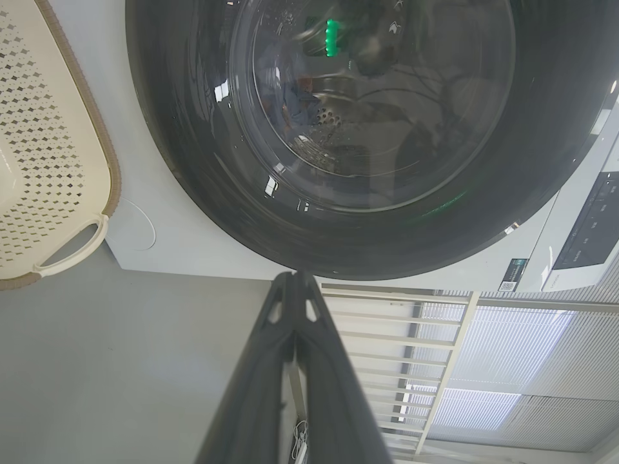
What distance separates the point at (x=213, y=116) from the camera? Answer in millimeters. No need to be exact. Answer: 334 mm
What distance separates the point at (x=281, y=169) from the camera? Answer in millimeters. No need to be exact. Answer: 404 mm
What distance separates the point at (x=320, y=29) from the camera? Answer in millimeters. No need to be exact. Answer: 320 mm
What distance separates the point at (x=31, y=358) from the camera? Answer in millimeters. No need to be exact. Answer: 405 mm
What distance separates the point at (x=312, y=141) from the camera? Answer in millimeters. No need to be exact. Answer: 385 mm
What distance separates the point at (x=29, y=363) from the camera? Answer in millimeters. No need to be exact. Answer: 402 mm
Estimate how far from the lens the point at (x=336, y=101) is. Answer in millimeters. No need to be exact. Answer: 358 mm
